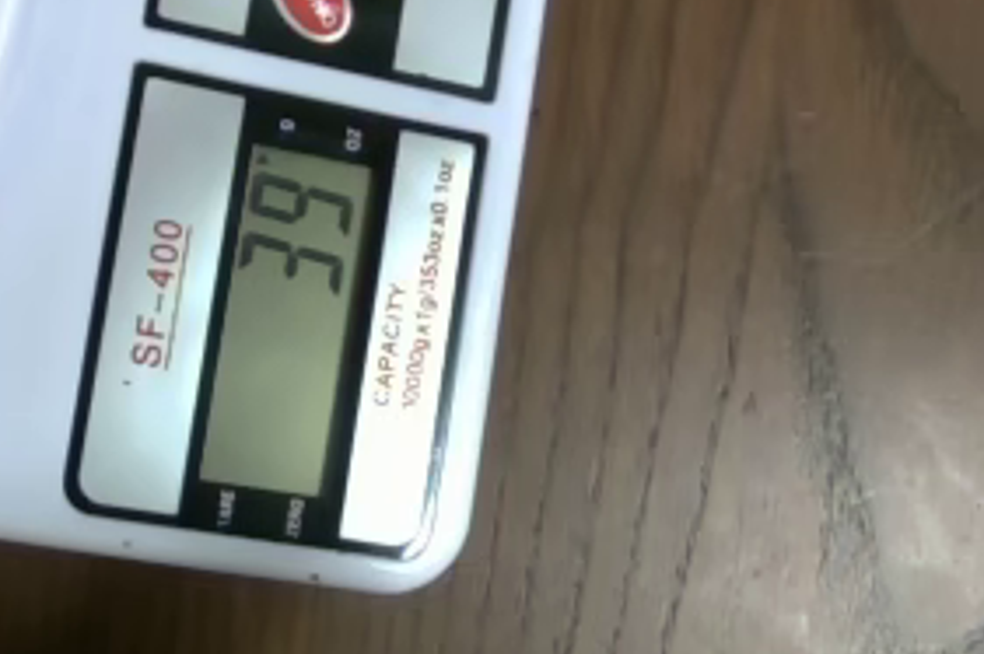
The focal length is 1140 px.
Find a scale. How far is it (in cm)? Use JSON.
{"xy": [50, 285], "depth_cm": 16.7}
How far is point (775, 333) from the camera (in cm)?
20.2
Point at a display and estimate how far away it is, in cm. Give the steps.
Pixel: (292, 278)
Endpoints: (258, 487), (313, 159)
Apparent span = sqrt((313 - 258)^2 + (487 - 159)^2) = 333 px
True span: about 5.1 cm
Depth = focal length * true span / apparent span = 1140 * 5.1 / 333 = 17.5 cm
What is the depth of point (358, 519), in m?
0.174
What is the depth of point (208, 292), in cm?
17.2
